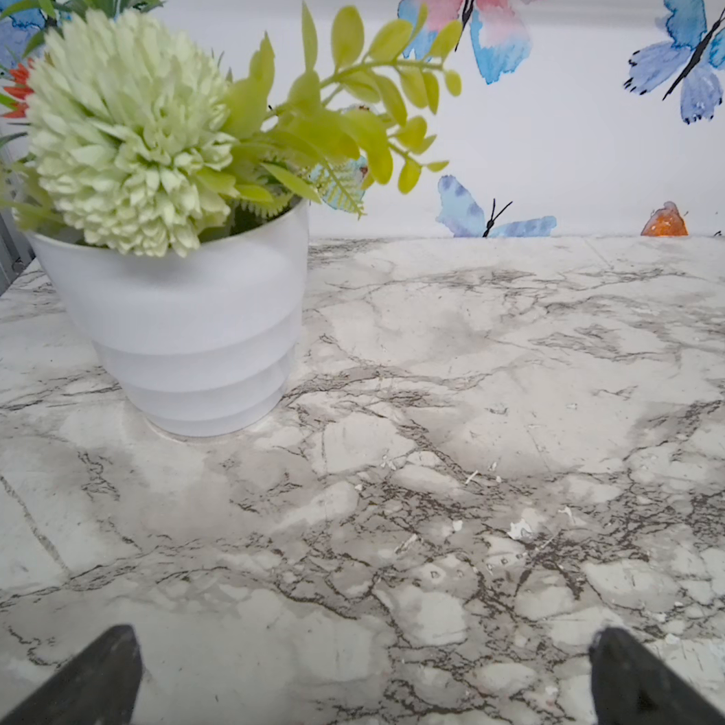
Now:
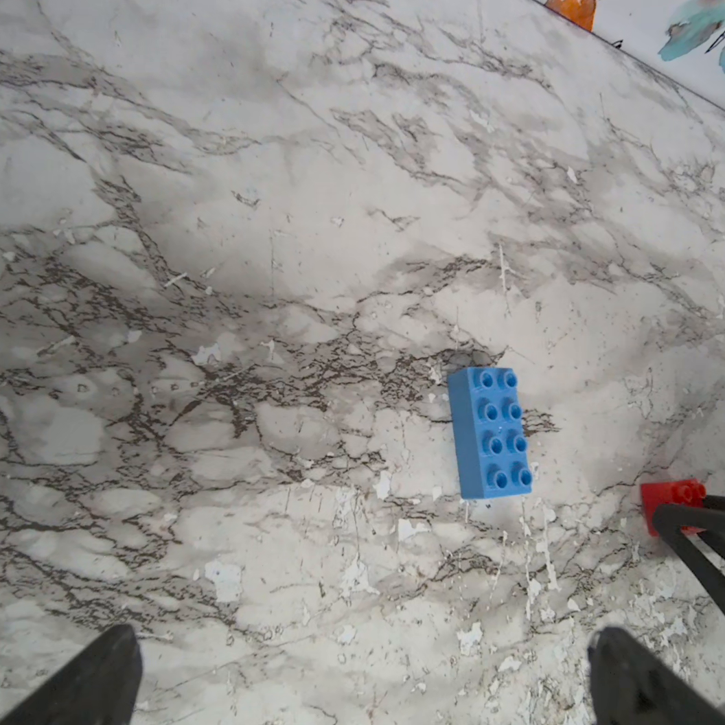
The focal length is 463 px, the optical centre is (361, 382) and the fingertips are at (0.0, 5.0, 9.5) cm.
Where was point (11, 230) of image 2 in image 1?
[356, 470]
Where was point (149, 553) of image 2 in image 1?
out of view
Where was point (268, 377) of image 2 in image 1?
[578, 538]
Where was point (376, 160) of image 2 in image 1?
[579, 359]
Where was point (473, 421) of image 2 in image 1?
out of view
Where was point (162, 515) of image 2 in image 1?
[543, 688]
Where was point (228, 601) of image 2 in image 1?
out of view
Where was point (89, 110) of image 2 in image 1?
[380, 389]
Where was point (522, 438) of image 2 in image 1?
out of view
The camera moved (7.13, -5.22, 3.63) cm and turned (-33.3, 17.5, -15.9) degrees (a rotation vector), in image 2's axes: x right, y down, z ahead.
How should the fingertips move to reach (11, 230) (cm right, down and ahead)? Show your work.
Same point in image 1: (356, 470)
Lens distortion: small
Corrected for the turn = (356, 470) rotated by (33.3, -17.5, 15.9) degrees = (216, 160)
Parallax in x = 216 - 11 = 205 px
Pixels from centre = 216 - 361 = -145 px
Depth = (focal length · move right - pixels from centre · move ahead) / parallax = (463 · 7.13 - (-145) · 3.63) / 205 = (3301.19 - (-526.35)) / 205 = 3827.54 / 205 = 18.7 cm
Right of the camera ≈ -14.2 cm
Down from the camera ≈ -5.8 cm
Offset = (right, down, depth) - fingertips = (-14.2, -5.8, 18.7) - (0.0, 5.0, 9.5) = (-14.2, -10.8, 9.2) cm
Would the fingertips close on that exact spot? no
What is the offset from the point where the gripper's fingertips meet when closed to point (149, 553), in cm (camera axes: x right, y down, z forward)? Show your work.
Same point in image 1: out of view, so can't triangulate
Depth ≈ 18.3 cm
Right of the camera ≈ -8.4 cm
Down from the camera ≈ 6.3 cm
Offset = (right, down, depth) - fingertips = (-8.4, 6.3, 18.3) - (0.0, 5.0, 9.5) = (-8.4, 1.3, 8.8) cm
Would the fingertips close on that exact spot? no
